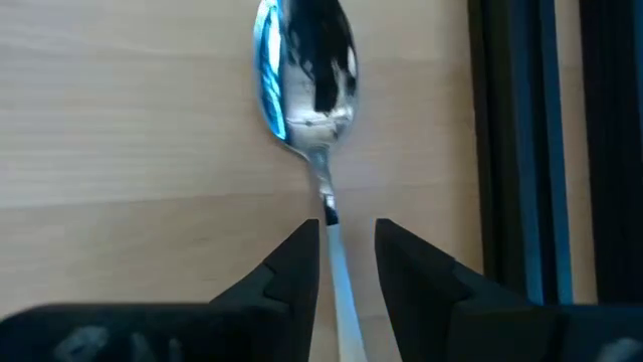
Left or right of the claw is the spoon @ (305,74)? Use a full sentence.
The spoon @ (305,74) is positioned to the gripper's left.

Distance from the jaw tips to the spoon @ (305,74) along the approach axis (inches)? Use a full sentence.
The along-axis distance from the fingertips to the spoon @ (305,74) works out to 1.0 inches.

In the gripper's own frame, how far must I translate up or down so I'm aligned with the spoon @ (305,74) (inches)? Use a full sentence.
The up/down move of the end effector in its own frame that lines it up with the spoon @ (305,74) is 2.0 inches up.

